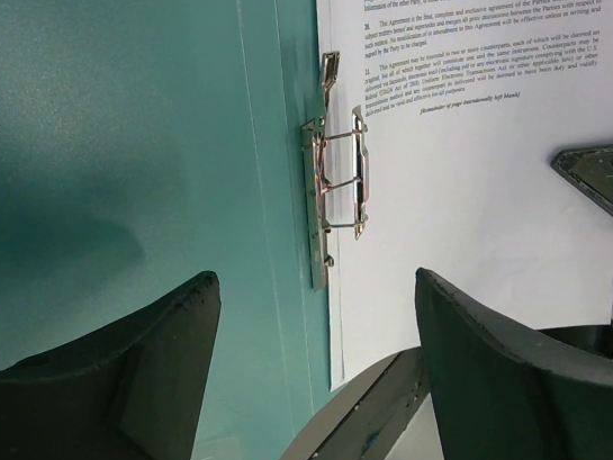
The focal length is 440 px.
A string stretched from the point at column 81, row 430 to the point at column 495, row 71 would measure 11 inches.
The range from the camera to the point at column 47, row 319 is 5 inches.
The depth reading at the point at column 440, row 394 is 5 inches.
